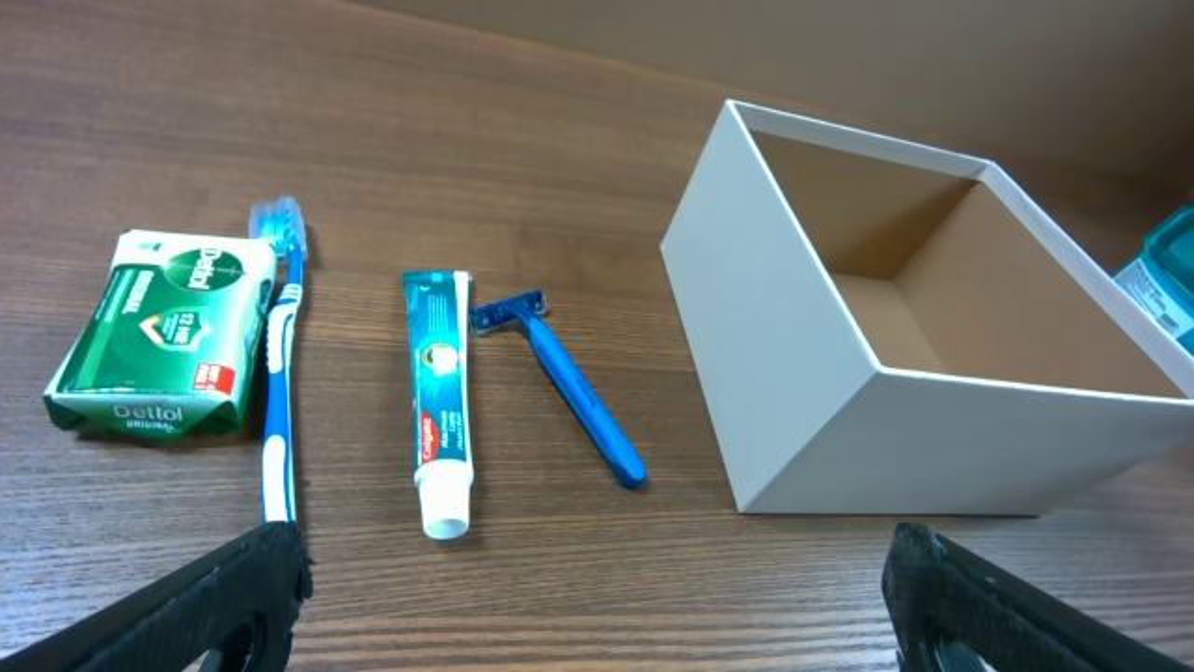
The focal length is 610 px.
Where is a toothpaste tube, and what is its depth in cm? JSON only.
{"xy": [437, 288], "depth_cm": 29.0}
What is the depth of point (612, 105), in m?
0.502
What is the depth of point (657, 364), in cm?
31.5
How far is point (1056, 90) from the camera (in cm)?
67.4
